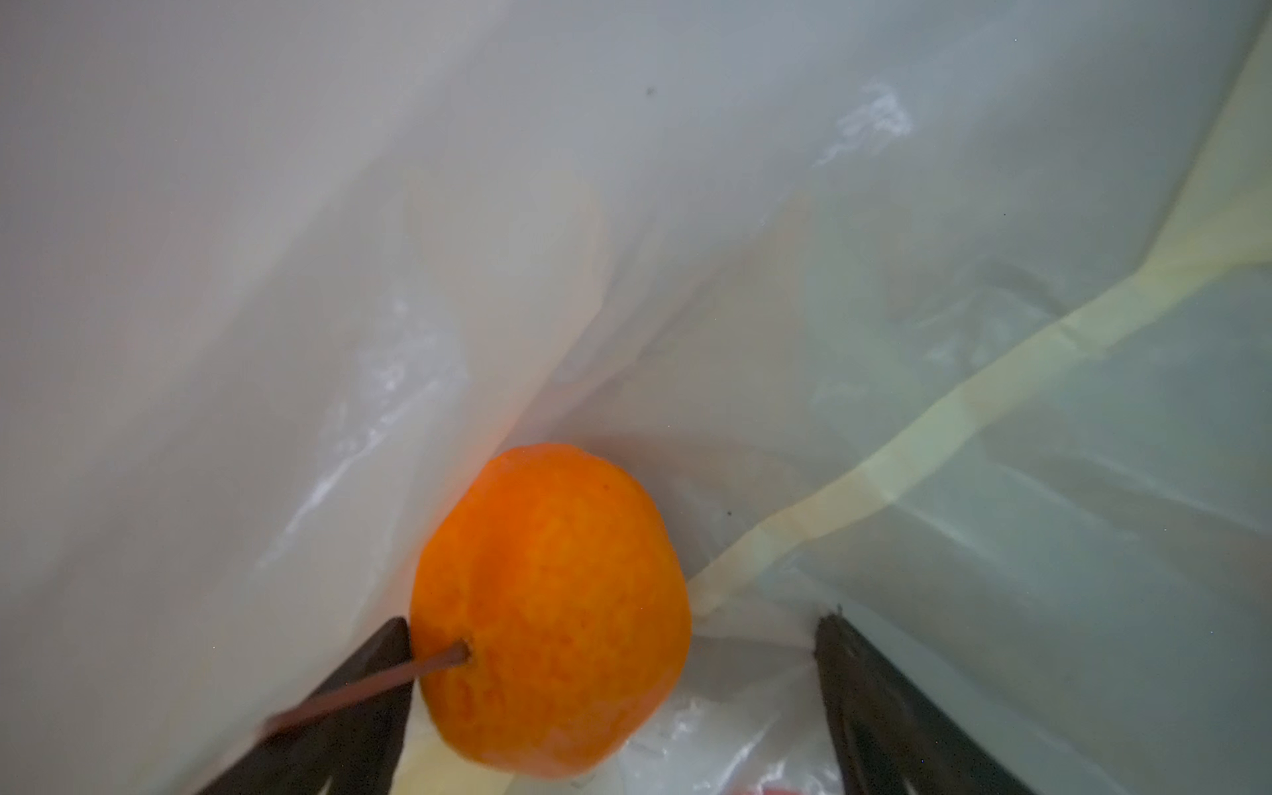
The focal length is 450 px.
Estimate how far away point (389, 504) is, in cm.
15.6
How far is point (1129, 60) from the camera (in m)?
0.079
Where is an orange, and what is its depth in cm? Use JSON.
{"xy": [550, 605], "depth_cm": 7.8}
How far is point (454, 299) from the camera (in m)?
0.146
